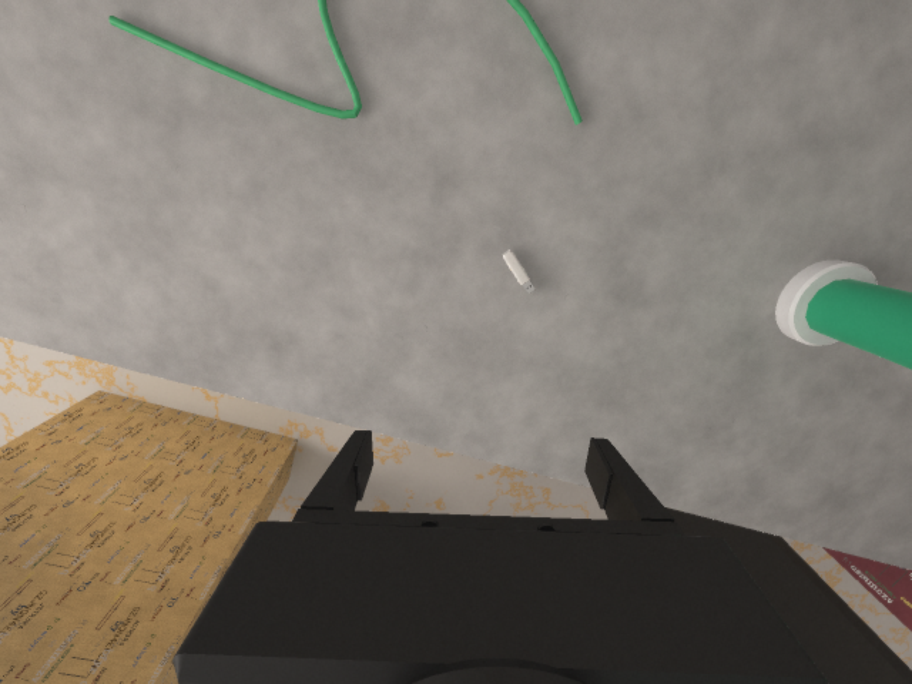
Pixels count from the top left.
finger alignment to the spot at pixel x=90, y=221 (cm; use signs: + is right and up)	[-36.1, +7.1]
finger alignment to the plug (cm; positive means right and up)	[+4.7, +2.4]
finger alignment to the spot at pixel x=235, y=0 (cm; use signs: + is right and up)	[-19.1, +24.0]
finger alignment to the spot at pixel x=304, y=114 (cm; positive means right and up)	[-14.8, +16.1]
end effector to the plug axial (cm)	25.0
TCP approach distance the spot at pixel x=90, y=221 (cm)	24.1
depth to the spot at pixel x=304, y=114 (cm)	33.9
